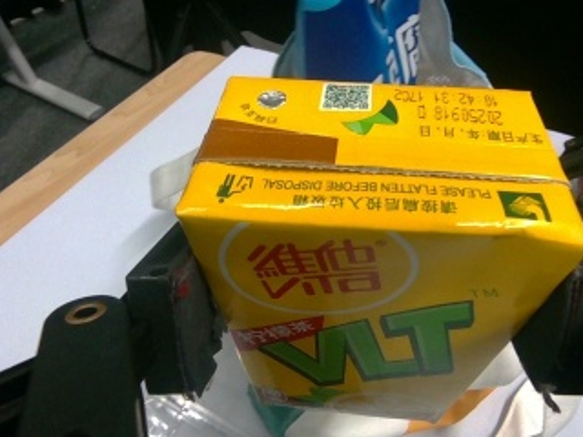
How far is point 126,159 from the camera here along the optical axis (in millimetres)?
399

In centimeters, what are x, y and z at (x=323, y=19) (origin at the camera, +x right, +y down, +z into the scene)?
(1.2, -7.3, 14.4)

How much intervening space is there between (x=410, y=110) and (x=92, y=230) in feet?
1.077

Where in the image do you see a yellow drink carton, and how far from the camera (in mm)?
[388,274], 72 mm

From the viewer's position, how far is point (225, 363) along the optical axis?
0.884ft

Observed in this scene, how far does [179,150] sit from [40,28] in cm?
196.3

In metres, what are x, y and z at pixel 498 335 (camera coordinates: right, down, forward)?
(0.045, 0.026, 0.083)

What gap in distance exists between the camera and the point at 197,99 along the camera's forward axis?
0.459m

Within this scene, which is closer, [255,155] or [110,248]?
[255,155]

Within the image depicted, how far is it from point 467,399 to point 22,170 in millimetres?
1460

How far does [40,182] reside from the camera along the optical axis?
411 millimetres

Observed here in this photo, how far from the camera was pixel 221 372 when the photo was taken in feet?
0.873

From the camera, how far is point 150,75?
1597mm

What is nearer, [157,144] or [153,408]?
[153,408]

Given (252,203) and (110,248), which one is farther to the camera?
(110,248)

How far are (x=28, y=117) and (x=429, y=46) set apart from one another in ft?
5.193

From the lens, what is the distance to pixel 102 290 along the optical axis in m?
0.309

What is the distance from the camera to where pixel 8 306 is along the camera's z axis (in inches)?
11.99
